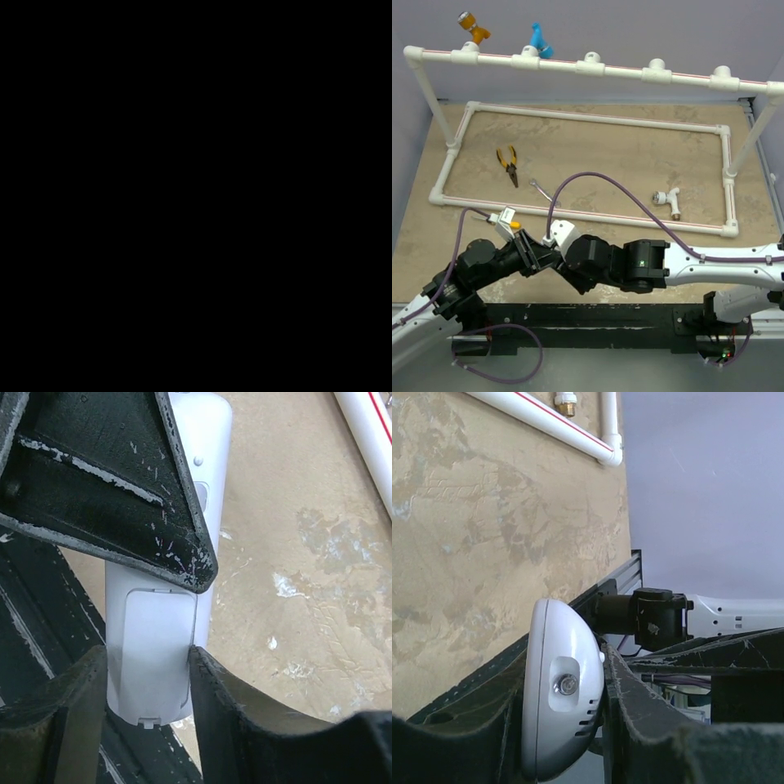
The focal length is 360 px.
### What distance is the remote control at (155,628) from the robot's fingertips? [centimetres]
Straight-line range from the fingertips to the remote control at (155,628): 1.4 centimetres.

